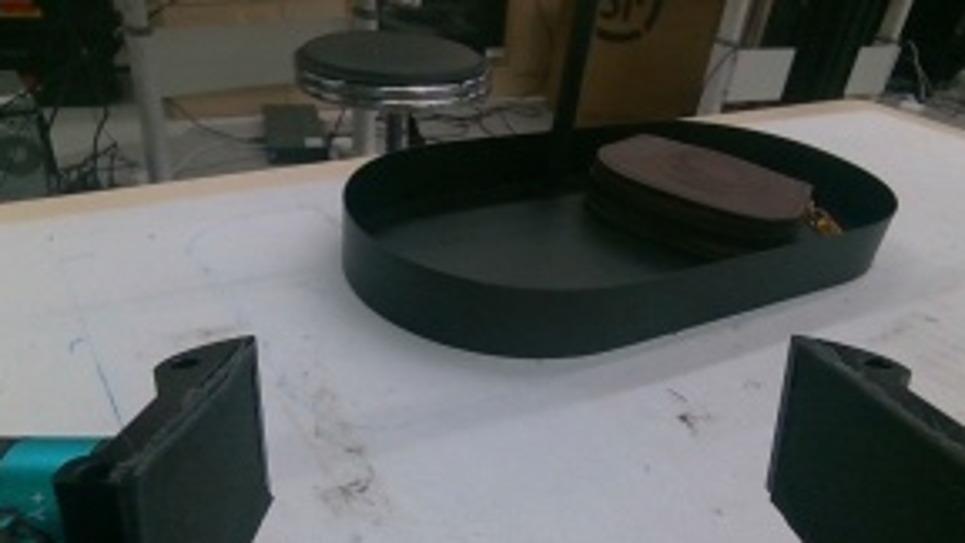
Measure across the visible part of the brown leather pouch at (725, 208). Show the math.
Real size ≈ 10.2 cm
Endpoints: (596, 165), (796, 232)
Apparent size = sqrt((796 - 596)^2 + (232 - 165)^2) = 211 px
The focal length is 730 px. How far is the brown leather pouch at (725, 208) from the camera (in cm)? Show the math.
Distance from the camera = focal length * real size / apparent size = 730 * 10.2 / 211 = 35.3 cm
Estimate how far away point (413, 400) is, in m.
0.251
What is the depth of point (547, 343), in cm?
27.4
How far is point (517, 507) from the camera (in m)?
0.214
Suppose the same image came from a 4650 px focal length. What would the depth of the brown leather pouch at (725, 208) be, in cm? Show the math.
Distance from the camera = focal length * real size / apparent size = 4650 * 10.2 / 211 = 224.8 cm
